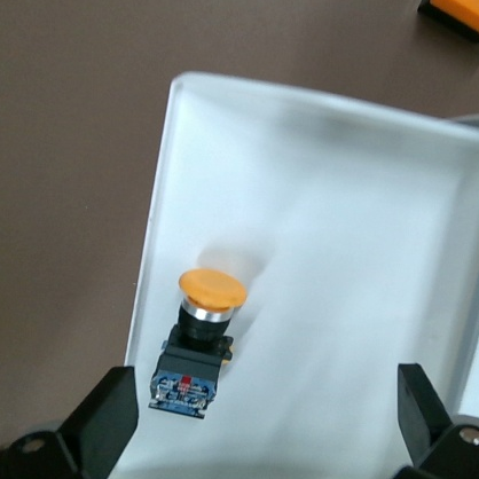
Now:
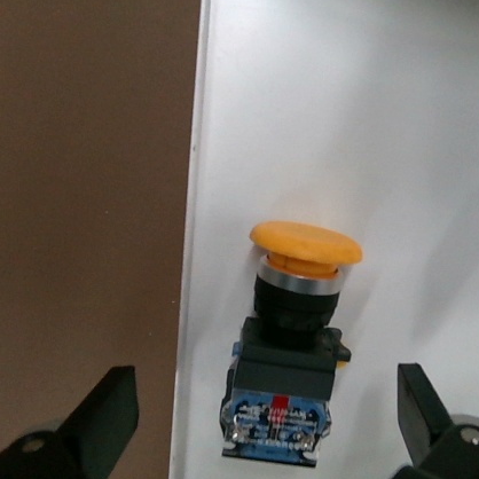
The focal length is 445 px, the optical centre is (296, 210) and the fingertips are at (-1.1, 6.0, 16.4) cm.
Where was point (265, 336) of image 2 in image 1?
[181, 340]
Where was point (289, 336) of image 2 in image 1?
[195, 342]
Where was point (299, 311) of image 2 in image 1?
[201, 329]
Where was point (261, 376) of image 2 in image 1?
[176, 364]
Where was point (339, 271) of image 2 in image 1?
[230, 307]
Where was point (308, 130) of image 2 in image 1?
[227, 212]
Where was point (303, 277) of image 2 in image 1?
[206, 310]
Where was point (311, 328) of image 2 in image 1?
[208, 339]
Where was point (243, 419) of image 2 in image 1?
[163, 387]
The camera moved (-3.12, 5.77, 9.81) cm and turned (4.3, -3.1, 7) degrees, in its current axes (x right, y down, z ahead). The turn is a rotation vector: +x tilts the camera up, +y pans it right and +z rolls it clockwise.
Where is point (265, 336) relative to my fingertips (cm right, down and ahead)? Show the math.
Match in image 1: (181, 340)
Lens distortion: small
Without the rotation = (181, 340) rotated by (-4.3, 3.1, -7) degrees = (223, 387)
Parallax in y = 387 - 336 = 51 px
Pixels from centre = 387 - 210 = 177 px
Depth = (focal length · move down - pixels from centre · move ahead) / parallax = (445 · 5.77 - 177 · 9.81) / 51 = (2567.65 - 1736.37) / 51 = 831.28 / 51 = 16.3 cm
Right of the camera = (x - centre x) · depth / focal length = (265 - 296) · 16.3 / 445 = -1.1 cm
Down from the camera = (y - centre y) · depth / focal length = (336 - 210) · 16.3 / 445 = 4.6 cm
Offset = (right, down, depth) - fingertips = (-1.1, 4.6, 16.3) - (-1.1, 6.0, 16.4) = (0.0, -1.4, -0.1) cm
Between the fingers? maybe
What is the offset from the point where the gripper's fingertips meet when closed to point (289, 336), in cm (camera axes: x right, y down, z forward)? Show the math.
Match in image 1: (195, 342)
Lens distortion: small
Without the rotation = (195, 342) rotated by (-4.3, 3.1, -7) degrees = (237, 388)
Parallax in x = 237 - 289 = -52 px
Pixels from centre = 237 - 296 = -59 px
Depth = (focal length · move right - pixels from centre · move ahead) / parallax = (445 · (-3.12) - (-59) · 9.81) / (-52) = (-1388.4 - (-578.79)) / (-52) = -809.61 / (-52) = 15.6 cm
Right of the camera = (x - centre x) · depth / focal length = (289 - 296) · 15.6 / 445 = -0.2 cm
Down from the camera = (y - centre y) · depth / focal length = (336 - 210) · 15.6 / 445 = 4.4 cm
Offset = (right, down, depth) - fingertips = (-0.2, 4.4, 15.6) - (-1.1, 6.0, 16.4) = (0.9, -1.6, -0.8) cm
Between the fingers? maybe
